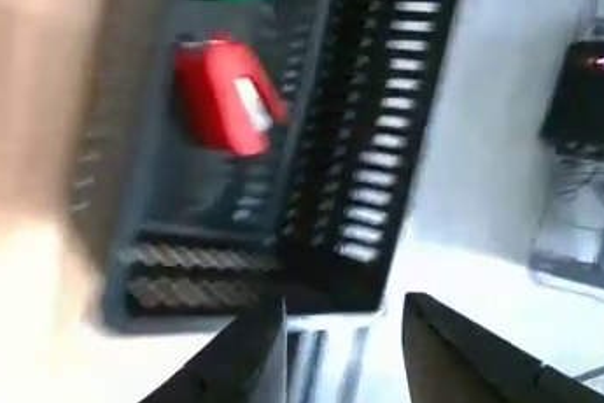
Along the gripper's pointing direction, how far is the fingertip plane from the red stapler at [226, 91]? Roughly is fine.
0.08 m

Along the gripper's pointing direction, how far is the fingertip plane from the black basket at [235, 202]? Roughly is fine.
0.10 m

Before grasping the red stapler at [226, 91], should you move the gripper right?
no

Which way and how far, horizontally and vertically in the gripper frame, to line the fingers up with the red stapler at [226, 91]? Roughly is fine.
0.03 m left / 0.03 m up

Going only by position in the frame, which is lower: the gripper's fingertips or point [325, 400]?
point [325, 400]

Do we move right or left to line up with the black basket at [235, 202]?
left

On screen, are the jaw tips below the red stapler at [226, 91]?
yes

